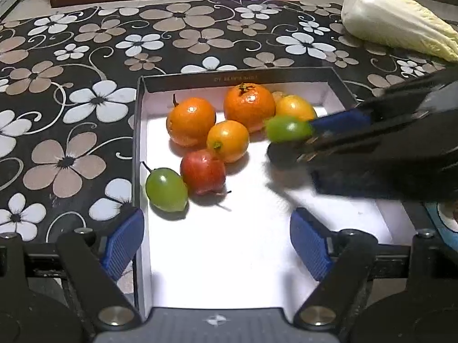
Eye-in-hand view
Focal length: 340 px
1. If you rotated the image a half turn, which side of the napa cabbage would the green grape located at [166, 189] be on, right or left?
Right.
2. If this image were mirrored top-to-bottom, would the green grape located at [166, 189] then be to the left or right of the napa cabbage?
Left.
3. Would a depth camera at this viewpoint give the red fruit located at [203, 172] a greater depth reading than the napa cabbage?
No.
